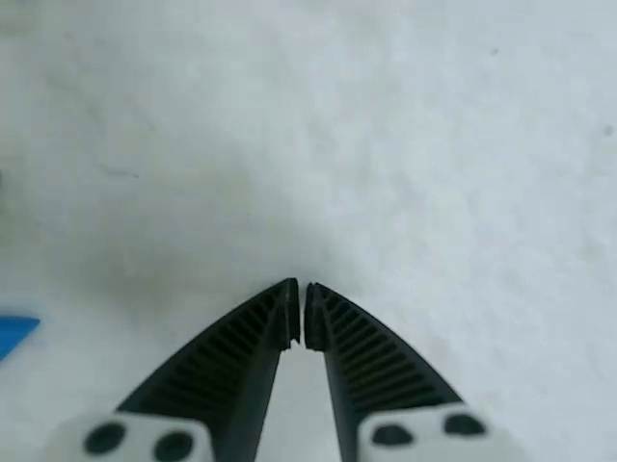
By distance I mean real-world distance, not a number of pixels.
* **est. distance the point at [312, 266] to the point at [96, 163]:** 6.2 cm
* **3D distance between the point at [473, 344] and the point at [200, 57]:** 10.7 cm
* **the point at [546, 448] vs the point at [15, 160] depth delta:** 2.8 cm
* **the point at [200, 57] z distance from camera:** 10.2 cm
